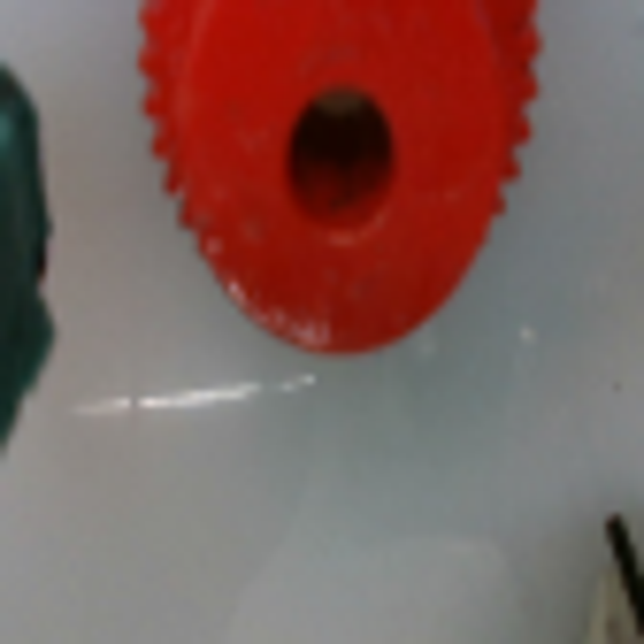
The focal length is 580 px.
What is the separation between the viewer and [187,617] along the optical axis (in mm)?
329

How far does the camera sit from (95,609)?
0.32m

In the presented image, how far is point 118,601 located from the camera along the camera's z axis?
32.3 centimetres

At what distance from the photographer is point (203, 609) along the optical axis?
329mm

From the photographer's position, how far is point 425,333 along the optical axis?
297 mm

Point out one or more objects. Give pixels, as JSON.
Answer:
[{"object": "red gear", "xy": [333, 164]}]

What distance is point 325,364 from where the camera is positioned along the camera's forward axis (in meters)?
0.29
